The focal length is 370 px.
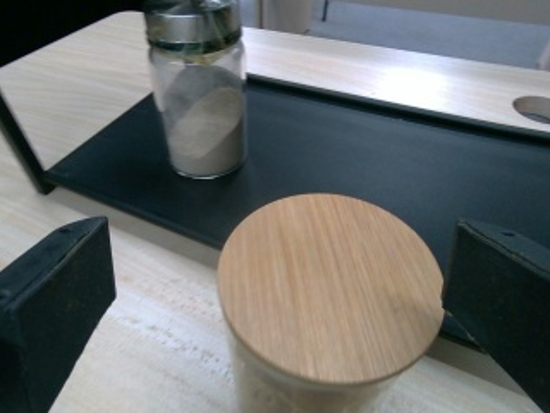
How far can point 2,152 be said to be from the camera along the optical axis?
1.161 feet

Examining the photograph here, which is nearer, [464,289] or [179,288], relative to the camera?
[464,289]

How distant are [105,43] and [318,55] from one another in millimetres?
319

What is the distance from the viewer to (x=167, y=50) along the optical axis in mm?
248

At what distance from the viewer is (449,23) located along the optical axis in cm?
249.9

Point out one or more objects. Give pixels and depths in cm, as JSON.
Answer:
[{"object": "wooden lid", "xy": [329, 284], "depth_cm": 15.7}]

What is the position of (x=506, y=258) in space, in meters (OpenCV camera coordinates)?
(0.048, 0.011, 0.082)

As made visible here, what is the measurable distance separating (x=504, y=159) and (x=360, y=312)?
0.29 meters

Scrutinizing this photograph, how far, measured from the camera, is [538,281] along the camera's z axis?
0.07 metres

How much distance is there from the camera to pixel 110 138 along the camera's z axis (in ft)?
1.18

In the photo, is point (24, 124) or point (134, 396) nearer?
point (134, 396)

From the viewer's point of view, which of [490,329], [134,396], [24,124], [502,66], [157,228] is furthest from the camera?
[502,66]

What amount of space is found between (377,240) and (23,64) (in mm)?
556

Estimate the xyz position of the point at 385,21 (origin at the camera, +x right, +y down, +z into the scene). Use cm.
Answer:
(72.5, -122.2, 253.3)

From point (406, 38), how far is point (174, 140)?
7.910 ft

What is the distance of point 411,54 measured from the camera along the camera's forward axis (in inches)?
20.77

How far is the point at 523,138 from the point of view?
0.38 metres

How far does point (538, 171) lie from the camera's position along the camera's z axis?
1.140 ft
